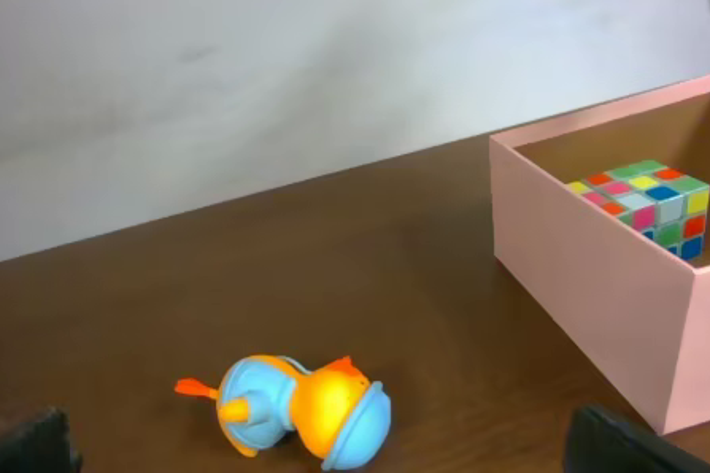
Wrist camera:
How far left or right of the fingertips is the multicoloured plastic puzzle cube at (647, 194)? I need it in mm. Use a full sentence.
The TCP must translate sideways to align with the multicoloured plastic puzzle cube at (647, 194), by 213mm to the right.
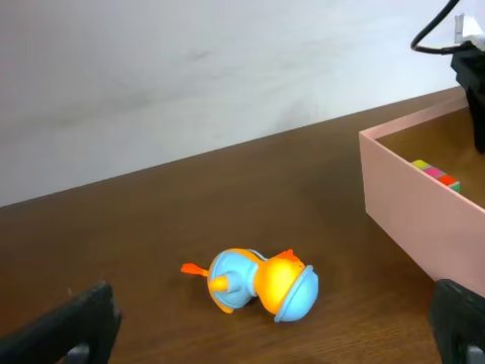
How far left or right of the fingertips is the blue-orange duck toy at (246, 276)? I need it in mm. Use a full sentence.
The TCP must translate sideways to align with the blue-orange duck toy at (246, 276), by 26mm to the left.
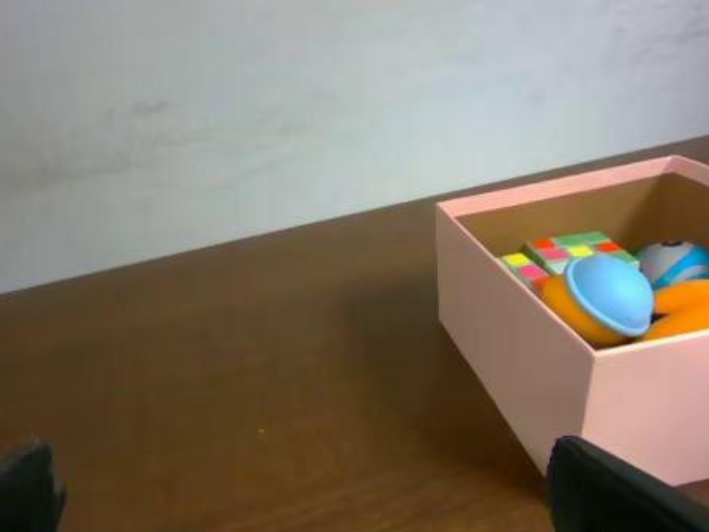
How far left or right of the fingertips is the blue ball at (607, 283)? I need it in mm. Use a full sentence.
The TCP must translate sideways to align with the blue ball at (607, 283), by 167mm to the right.
